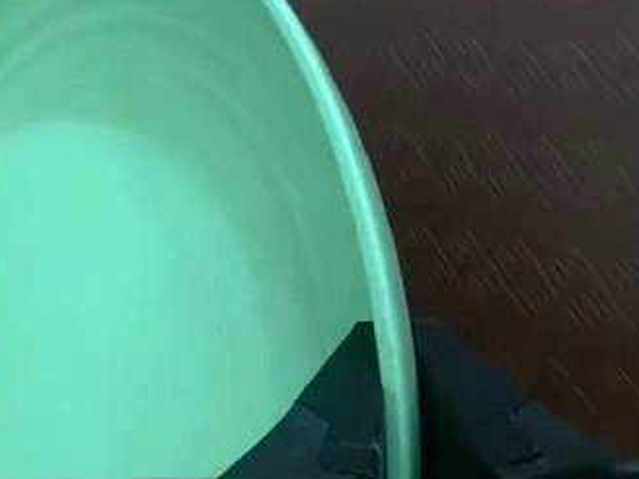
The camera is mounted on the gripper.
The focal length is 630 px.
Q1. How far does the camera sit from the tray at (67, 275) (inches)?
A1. Roughly 7.2 inches.

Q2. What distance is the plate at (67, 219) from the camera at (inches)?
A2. That's 7.2 inches.

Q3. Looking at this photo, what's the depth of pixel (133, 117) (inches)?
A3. Close to 6.6 inches.

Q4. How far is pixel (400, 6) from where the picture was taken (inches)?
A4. It's roughly 6.7 inches from the lens.

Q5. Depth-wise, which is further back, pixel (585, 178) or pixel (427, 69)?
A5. Pixel (427, 69), by depth.

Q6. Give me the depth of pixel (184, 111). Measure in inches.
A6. It's 6.2 inches away.

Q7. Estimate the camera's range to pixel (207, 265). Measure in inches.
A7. Around 6.0 inches.

